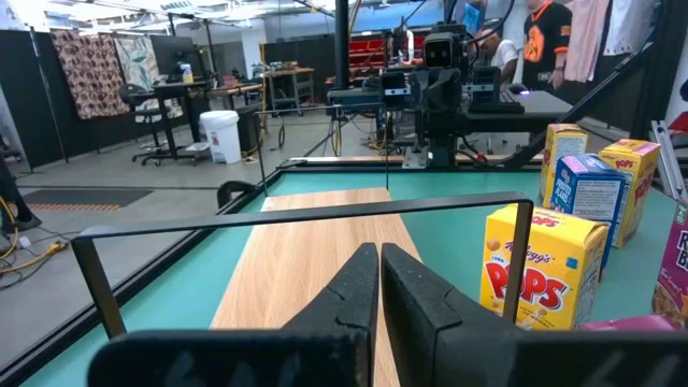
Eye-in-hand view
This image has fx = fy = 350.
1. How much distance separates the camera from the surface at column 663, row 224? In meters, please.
About 0.458 meters from the camera.
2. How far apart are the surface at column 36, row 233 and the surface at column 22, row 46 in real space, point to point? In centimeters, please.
roughly 286.9 centimeters
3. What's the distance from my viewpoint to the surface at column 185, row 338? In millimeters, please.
Its depth is about 35 millimeters.
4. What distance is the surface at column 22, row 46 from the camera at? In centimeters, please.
Roughly 414.3 centimeters from the viewpoint.
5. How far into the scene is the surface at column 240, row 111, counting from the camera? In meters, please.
It's about 4.499 meters away.
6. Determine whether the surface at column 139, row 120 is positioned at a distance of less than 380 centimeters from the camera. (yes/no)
no
